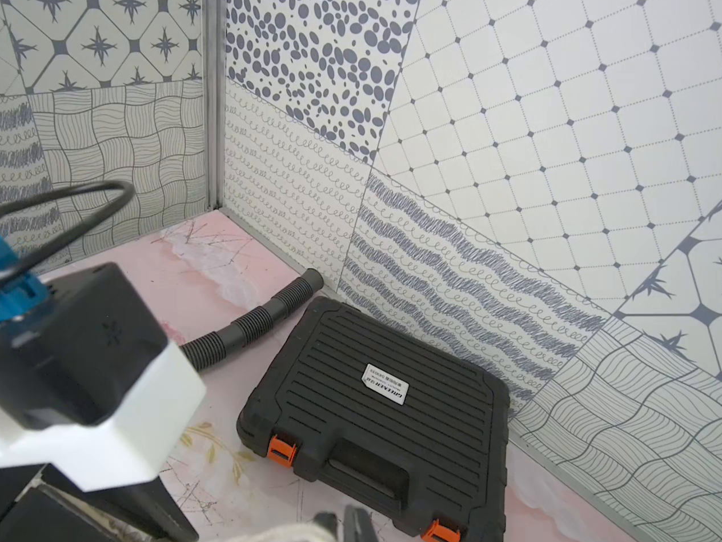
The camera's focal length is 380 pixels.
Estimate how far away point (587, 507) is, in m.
0.615
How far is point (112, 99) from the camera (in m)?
0.665
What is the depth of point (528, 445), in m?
0.684
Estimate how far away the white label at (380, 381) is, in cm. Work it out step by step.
True span ≈ 7.1 cm
Edge pixels: (363, 372), (405, 395)
Apparent span = √((405 − 363)² + (395 − 372)²) = 48 px
Distance = focal length × true span / apparent span = 380 × 7.1 / 48 = 56.2 cm
